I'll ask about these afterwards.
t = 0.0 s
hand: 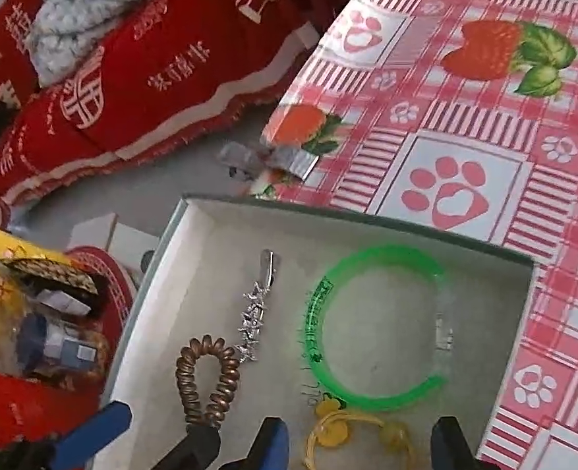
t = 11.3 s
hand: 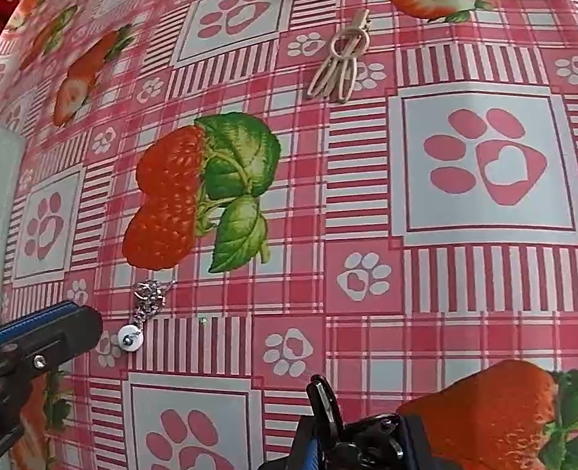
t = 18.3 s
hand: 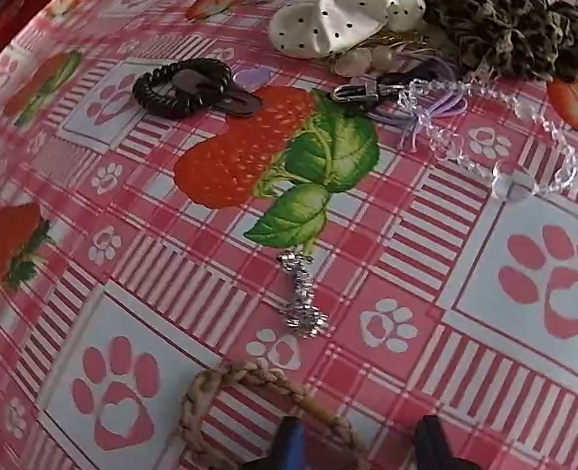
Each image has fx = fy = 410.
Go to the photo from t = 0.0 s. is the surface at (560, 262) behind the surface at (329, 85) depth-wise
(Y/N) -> N
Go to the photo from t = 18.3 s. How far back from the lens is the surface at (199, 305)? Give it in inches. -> 5.9
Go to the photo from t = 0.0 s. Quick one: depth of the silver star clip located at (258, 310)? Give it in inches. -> 8.6
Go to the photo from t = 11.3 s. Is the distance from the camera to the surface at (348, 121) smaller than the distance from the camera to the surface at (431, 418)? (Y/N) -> N
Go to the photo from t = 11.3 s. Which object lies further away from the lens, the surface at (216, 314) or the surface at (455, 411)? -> surface at (216, 314)
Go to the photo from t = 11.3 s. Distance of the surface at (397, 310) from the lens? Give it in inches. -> 5.4
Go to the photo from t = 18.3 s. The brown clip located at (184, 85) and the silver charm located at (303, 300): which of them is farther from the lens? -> brown clip
